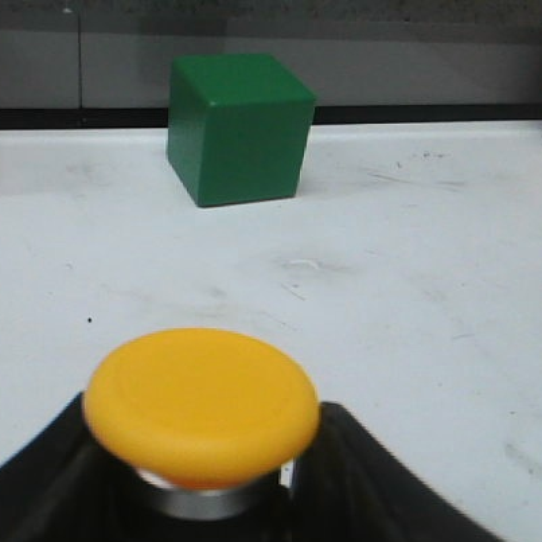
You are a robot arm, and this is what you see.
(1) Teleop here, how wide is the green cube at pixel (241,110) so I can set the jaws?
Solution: 2.6 in.
